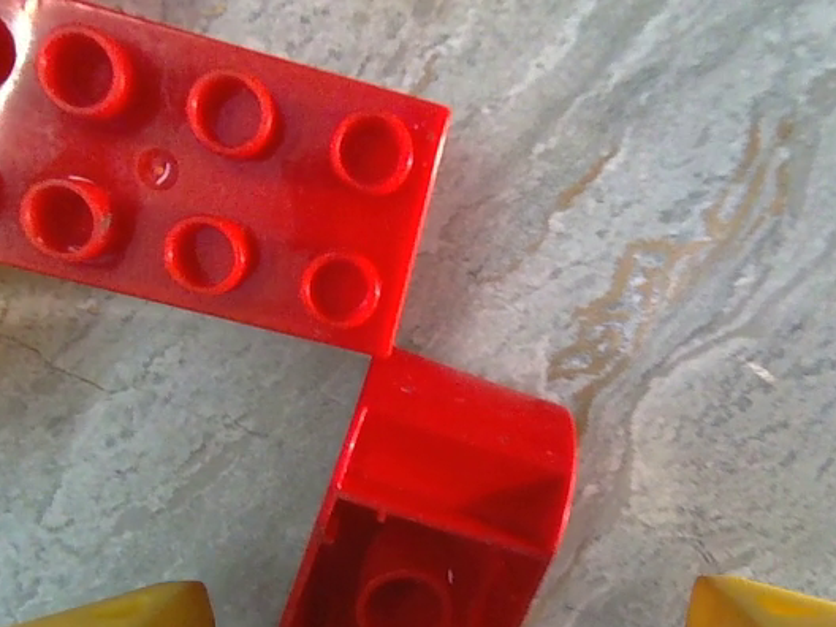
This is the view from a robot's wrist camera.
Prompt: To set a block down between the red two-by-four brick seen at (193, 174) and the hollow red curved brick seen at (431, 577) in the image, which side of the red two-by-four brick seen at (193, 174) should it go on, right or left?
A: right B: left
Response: A

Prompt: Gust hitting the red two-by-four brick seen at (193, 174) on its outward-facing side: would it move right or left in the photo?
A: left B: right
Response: B

